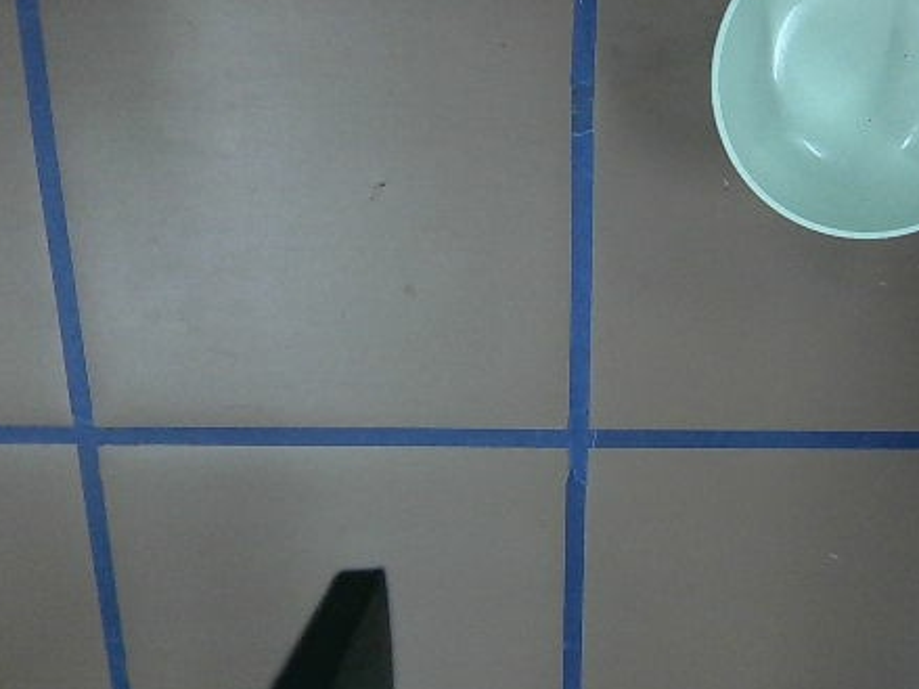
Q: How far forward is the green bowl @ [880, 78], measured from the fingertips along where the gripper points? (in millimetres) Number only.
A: 296
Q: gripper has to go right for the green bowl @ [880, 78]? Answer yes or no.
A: yes
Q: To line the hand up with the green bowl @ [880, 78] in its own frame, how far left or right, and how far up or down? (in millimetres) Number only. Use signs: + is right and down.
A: [111, -97]
